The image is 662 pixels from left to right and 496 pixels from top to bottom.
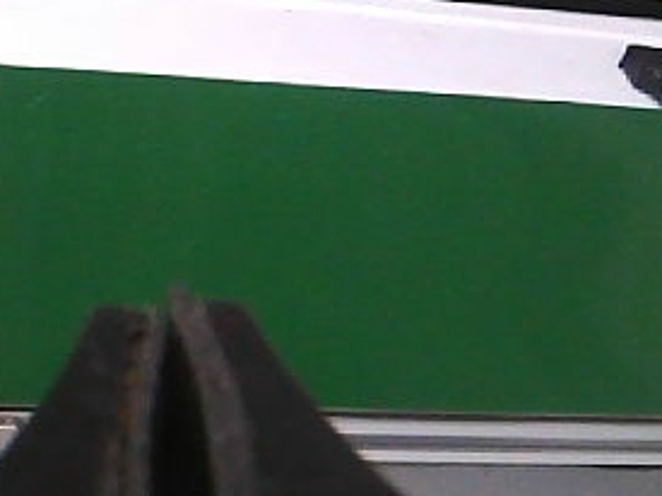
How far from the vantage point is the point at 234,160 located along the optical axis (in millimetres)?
409

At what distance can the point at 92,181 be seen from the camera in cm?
38.2

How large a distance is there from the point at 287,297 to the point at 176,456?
0.847 feet

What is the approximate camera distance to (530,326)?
0.391m

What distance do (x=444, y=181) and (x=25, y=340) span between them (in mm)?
168

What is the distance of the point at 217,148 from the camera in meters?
0.411

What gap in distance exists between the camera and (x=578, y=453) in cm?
37.8

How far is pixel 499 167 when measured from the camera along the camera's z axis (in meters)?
0.445

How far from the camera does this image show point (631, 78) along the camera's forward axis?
643 millimetres

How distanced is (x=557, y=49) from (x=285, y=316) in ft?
1.110

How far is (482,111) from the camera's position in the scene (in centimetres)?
46.6

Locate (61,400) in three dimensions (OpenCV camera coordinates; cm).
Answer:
(-2.2, 1.3, 9.8)

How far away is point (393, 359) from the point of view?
36.4cm

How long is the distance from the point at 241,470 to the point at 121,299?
27.0cm

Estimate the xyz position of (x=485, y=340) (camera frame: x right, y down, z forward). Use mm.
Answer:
(46, 28, 380)

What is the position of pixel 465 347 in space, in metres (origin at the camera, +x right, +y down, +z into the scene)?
(0.040, 0.030, 0.376)

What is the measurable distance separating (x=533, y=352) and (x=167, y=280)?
114 millimetres

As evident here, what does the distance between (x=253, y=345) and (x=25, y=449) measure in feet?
0.092
